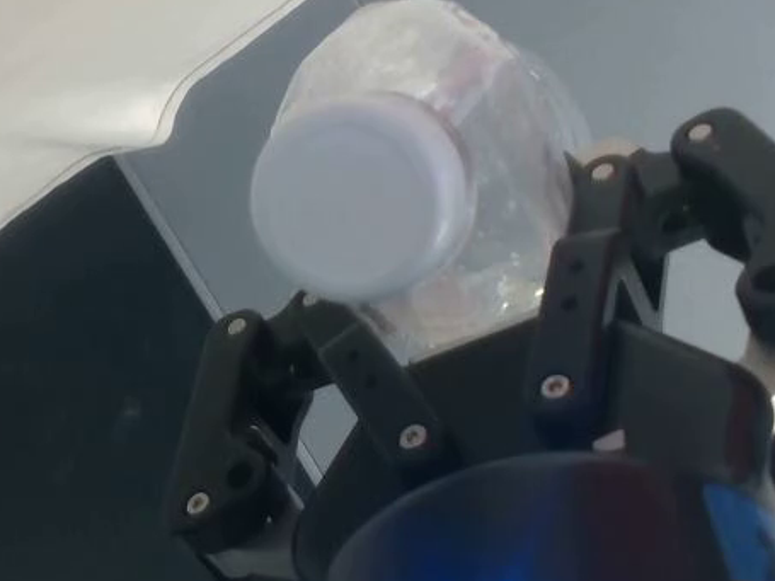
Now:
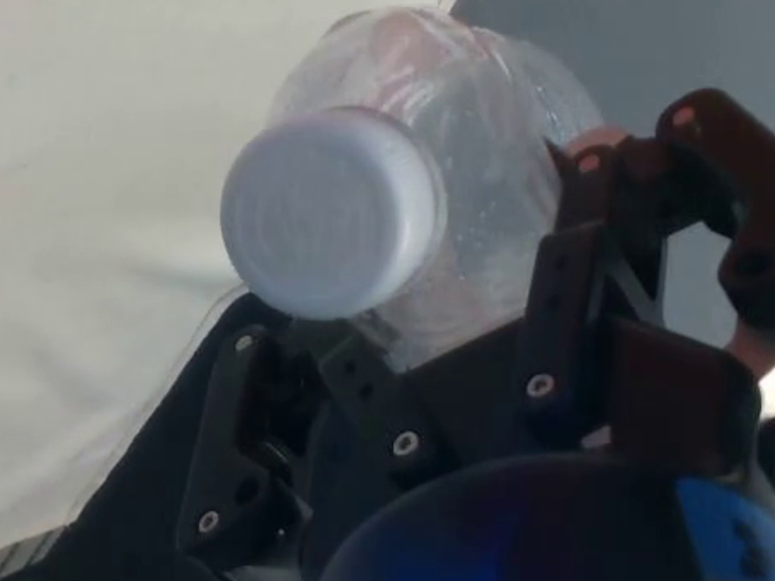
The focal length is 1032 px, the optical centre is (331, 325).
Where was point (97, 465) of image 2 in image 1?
out of view
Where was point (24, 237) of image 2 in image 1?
out of view
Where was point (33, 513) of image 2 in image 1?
out of view
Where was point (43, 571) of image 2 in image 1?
out of view
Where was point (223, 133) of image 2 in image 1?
[194, 5]
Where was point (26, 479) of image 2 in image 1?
out of view
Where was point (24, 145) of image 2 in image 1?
out of view
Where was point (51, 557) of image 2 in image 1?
out of view
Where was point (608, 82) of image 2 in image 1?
out of view
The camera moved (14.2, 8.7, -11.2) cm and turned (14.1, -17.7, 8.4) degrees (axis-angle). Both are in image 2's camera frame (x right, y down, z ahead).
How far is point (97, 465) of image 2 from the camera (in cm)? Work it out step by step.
In image 1: out of view, so can't triangulate
Depth ≈ 92.4 cm
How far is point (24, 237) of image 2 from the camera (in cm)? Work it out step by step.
In image 1: out of view, so can't triangulate
Depth ≈ 56.9 cm
